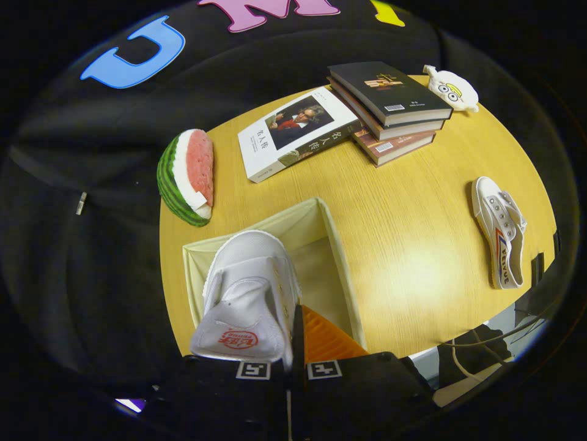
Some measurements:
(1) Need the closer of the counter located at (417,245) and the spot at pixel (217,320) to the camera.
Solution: the spot at pixel (217,320)
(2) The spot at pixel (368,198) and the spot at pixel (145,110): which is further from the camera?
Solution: the spot at pixel (145,110)
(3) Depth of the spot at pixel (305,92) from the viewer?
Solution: about 0.530 m
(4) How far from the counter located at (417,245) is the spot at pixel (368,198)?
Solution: about 0.134 m
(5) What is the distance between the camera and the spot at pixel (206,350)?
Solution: about 0.070 m
